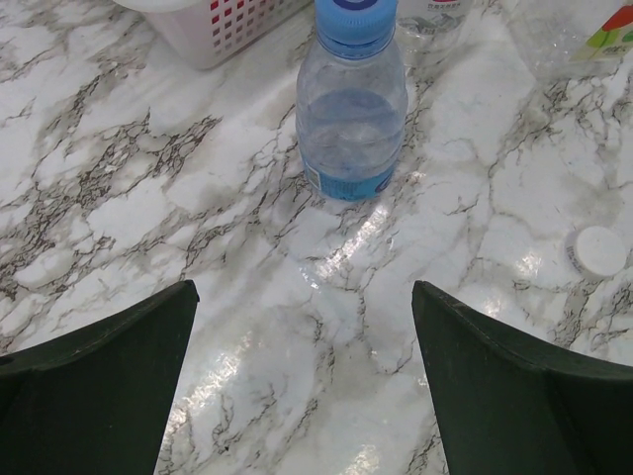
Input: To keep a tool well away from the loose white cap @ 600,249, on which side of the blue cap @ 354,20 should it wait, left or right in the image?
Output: Left
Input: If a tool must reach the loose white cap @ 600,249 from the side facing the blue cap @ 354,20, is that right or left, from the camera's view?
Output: Left
